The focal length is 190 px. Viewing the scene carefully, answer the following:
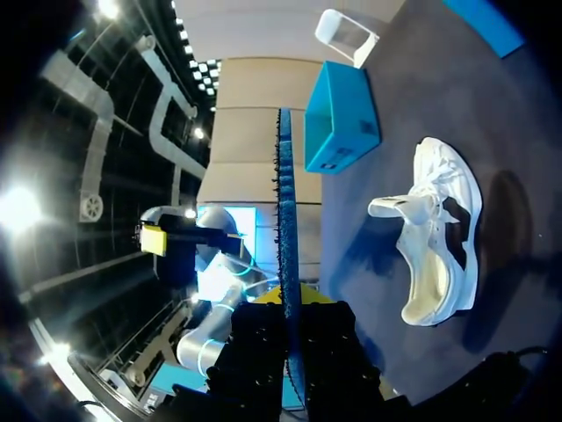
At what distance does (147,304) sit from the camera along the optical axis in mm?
3260

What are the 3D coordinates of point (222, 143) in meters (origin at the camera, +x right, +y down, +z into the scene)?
(-0.963, -0.979, 2.243)

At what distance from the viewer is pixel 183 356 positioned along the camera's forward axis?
31.4cm

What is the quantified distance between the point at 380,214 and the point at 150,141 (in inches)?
204.13

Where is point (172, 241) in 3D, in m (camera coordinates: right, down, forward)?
(-0.174, 0.036, 0.223)

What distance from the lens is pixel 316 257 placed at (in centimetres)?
222.7

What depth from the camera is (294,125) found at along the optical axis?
91.34 inches

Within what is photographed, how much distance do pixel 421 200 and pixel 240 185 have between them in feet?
6.845

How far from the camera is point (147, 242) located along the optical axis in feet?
0.443

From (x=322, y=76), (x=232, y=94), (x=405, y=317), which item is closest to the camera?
(x=405, y=317)

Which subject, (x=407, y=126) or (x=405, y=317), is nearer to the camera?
(x=405, y=317)

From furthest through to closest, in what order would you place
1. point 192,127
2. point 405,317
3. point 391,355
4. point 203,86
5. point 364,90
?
point 192,127 > point 203,86 > point 364,90 > point 391,355 > point 405,317

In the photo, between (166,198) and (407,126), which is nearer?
(407,126)

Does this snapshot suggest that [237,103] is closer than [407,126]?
No

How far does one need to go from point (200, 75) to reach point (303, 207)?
16.227ft

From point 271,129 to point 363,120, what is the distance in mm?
2124

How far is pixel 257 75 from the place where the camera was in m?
1.990

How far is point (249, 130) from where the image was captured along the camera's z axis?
226.1cm

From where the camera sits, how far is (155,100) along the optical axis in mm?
2975

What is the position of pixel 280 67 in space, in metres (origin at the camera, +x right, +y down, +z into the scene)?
(-0.185, -2.074, 1.966)

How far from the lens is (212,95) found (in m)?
4.460

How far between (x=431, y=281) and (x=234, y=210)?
1.883m

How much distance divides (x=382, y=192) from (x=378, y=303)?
30.5 cm
